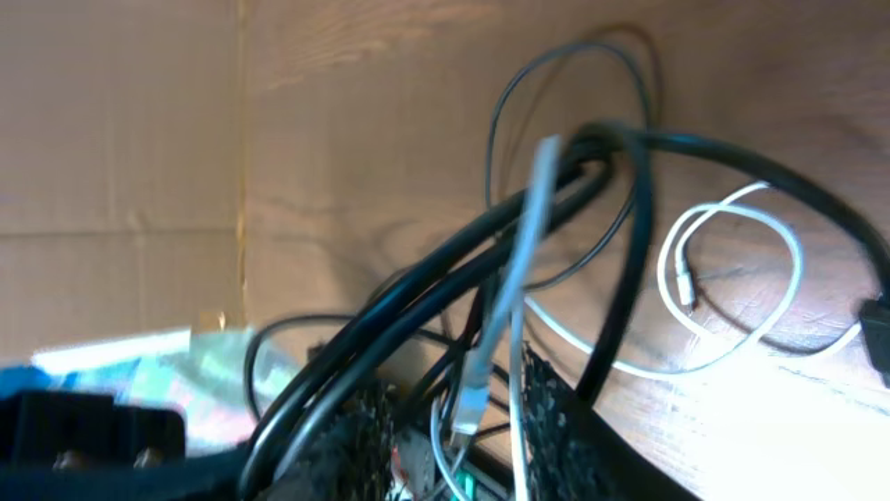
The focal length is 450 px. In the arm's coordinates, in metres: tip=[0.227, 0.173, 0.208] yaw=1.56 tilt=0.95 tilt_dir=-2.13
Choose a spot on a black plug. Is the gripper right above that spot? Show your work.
Black plug: at (876, 311)
Going straight down, the gripper lands at: (761, 317)
Gap right in the image ~ 0.044 m
Gap up in the image ~ 0.008 m
Image right, in the arm's axes = (cos(yaw), sin(yaw)) = (cos(1.56), sin(1.56)) = (0.011, 1.000)
Image up, in the arm's axes = (-sin(yaw), cos(yaw)) = (-1.000, 0.011)
Move = gap right * image right + gap up * image up = 0.044 * (0.011, 1.000) + 0.008 * (-1.000, 0.011) = (-0.008, 0.044) m
Target = tip + move = (0.227, 0.173) + (-0.008, 0.044) = (0.219, 0.217) m
Distance to move = sqrt((-0.008)**2 + 0.044**2) = 0.045 m
Lined up (within 0.02 m)? 0.045 >= 0.02, so no
